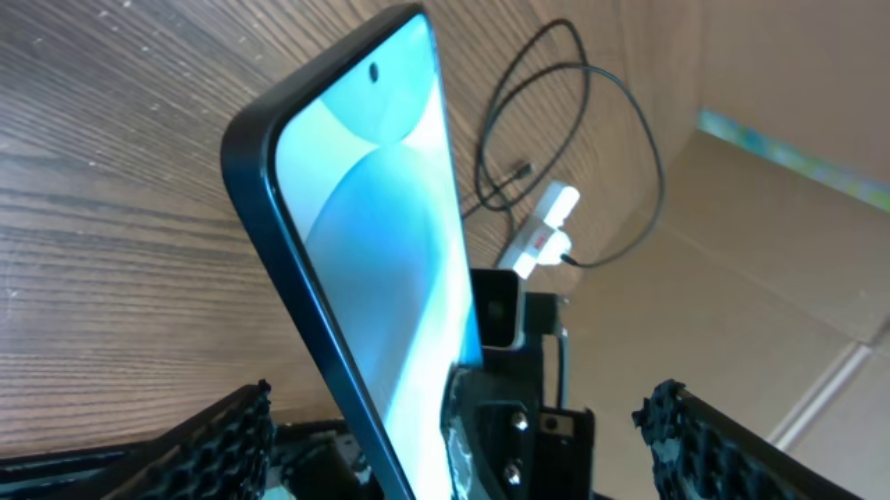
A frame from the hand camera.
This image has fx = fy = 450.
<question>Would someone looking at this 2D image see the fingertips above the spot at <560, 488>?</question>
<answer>Yes.</answer>
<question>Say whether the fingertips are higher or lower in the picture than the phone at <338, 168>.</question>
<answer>The fingertips are lower in the picture.</answer>
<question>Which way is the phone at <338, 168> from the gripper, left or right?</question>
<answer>The answer is left.</answer>
